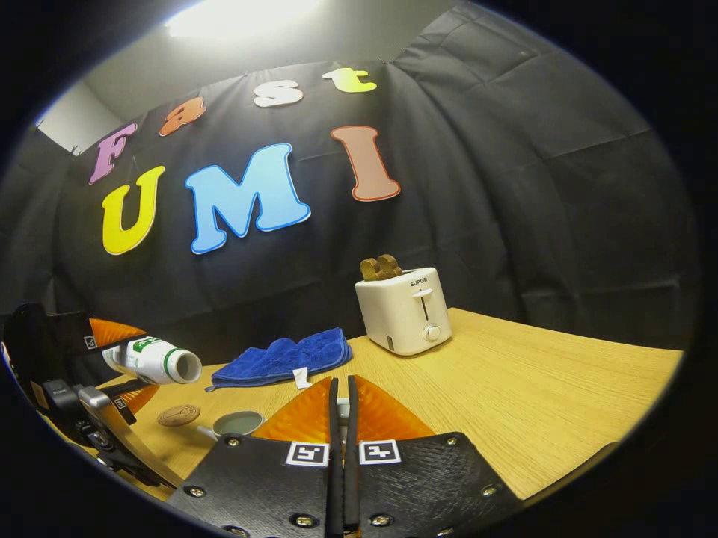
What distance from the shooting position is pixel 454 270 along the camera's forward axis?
68.7 cm

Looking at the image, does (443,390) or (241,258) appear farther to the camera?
(241,258)

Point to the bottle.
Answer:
[154, 359]

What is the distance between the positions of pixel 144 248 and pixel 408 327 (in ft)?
2.644

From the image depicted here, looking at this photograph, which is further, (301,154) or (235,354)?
(301,154)

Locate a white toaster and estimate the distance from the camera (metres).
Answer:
(405,309), 0.401 metres

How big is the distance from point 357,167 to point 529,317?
0.709 metres

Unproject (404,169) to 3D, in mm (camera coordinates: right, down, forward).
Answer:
(162, -380, 739)

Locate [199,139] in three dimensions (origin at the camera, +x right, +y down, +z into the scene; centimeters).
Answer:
(-58.0, -56.7, 61.8)

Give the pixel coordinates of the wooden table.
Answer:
(529, 403)

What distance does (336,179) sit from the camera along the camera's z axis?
0.685m

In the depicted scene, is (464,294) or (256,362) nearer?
(256,362)

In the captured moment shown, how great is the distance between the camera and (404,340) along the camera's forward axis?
1.314ft

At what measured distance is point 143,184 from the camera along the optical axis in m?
0.538

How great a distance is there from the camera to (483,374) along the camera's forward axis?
26.0 centimetres

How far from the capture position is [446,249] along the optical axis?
70.3 cm

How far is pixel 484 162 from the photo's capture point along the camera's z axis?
55.6 cm

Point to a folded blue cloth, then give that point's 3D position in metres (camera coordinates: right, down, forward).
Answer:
(281, 356), at (-0.157, 0.207, 0.446)

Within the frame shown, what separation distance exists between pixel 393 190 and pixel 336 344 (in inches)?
21.53

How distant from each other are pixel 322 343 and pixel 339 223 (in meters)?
0.377

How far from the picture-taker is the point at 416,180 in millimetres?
735

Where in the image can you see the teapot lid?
(342,408)
